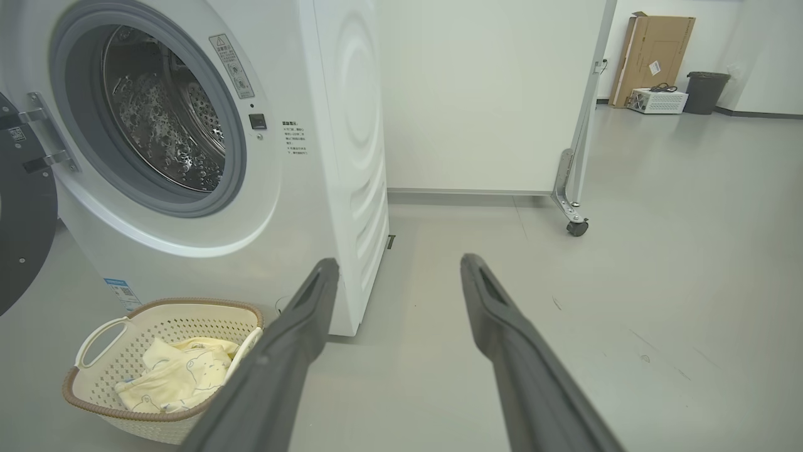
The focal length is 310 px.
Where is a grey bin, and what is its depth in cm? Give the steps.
Pixel: (706, 91)
Edges: (686, 90), (720, 95)
Size in the image = sqrt((720 - 686)^2 + (95 - 90)^2) = 34 px
Real size: about 26.8 cm
Depth = focal length * real size / size in the image = 310 * 26.8 / 34 = 244.4 cm
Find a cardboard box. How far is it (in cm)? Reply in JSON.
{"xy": [652, 56], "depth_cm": 243.4}
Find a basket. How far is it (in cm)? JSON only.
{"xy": [163, 307], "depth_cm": 61.3}
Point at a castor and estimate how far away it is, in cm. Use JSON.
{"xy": [577, 227], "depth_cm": 98.9}
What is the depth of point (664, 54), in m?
2.423
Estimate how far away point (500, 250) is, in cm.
95.4
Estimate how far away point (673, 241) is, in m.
0.954
